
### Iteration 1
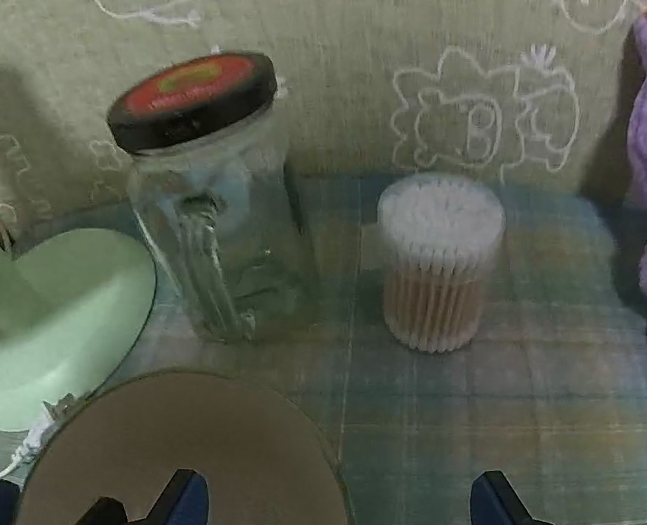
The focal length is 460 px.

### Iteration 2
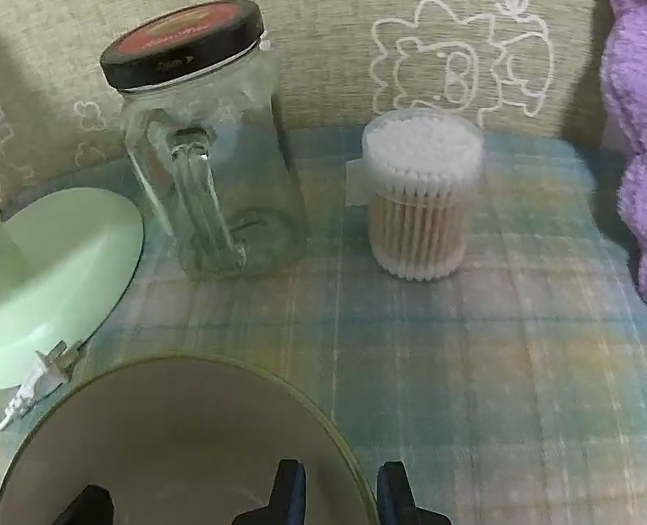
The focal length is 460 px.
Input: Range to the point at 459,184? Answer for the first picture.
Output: 20.4 centimetres.
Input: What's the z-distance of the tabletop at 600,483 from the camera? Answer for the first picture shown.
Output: 16.2 centimetres.
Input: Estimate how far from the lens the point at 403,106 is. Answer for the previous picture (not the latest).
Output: 27.8 centimetres.
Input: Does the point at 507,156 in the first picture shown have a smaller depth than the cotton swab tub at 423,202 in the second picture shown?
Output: No.
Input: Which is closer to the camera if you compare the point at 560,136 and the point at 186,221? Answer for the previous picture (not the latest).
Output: The point at 186,221.
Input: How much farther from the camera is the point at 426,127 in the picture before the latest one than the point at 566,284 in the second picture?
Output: 6.1 centimetres.
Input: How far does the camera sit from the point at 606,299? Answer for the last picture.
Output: 21.6 centimetres.
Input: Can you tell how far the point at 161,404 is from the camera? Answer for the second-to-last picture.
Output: 15.2 centimetres.
